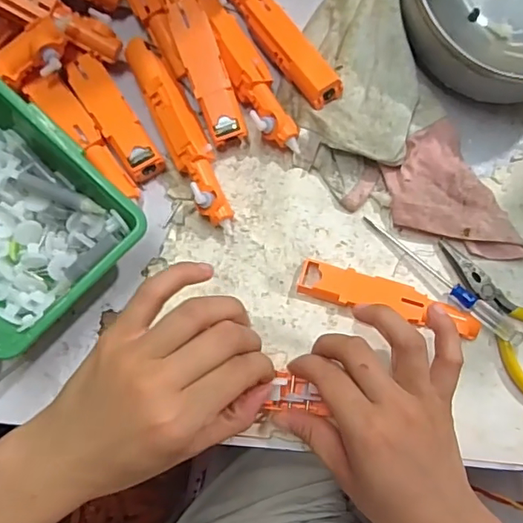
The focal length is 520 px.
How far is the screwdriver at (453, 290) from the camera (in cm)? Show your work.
Opposite edges: (364, 218), (520, 342)
Real size across the line of sight ≈ 12.9 cm
Apparent size = √((520 − 364)² + (342 − 218)²) = 199 px
Depth = focal length × real size ÷ apparent size = 520 × 12.9 ÷ 199 = 33.7 cm
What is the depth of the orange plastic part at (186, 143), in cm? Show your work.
Opposite edges: (134, 38), (225, 221)
Real size across the line of sight ≈ 12.8 cm
Apparent size = √((225 − 134)² + (221 − 38)²) = 204 px
Depth = focal length × real size ÷ apparent size = 520 × 12.8 ÷ 204 = 32.6 cm
